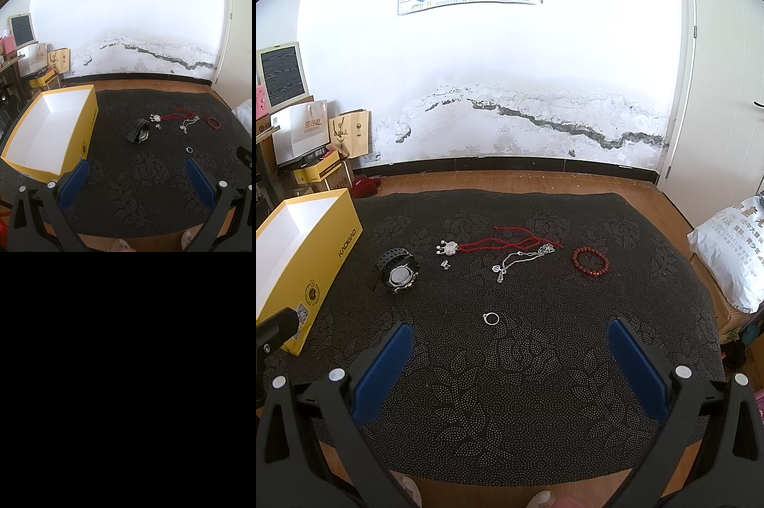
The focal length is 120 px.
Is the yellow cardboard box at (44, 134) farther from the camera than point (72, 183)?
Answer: Yes.
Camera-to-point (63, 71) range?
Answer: Around 135.7 centimetres.
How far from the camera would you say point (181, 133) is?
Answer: Around 36.5 centimetres.
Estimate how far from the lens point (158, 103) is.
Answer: Around 47.7 centimetres.
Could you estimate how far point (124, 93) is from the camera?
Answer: Around 53.4 centimetres.
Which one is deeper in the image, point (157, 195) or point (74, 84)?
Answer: Point (74, 84).
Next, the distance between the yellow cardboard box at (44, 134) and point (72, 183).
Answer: Around 39.4 centimetres.
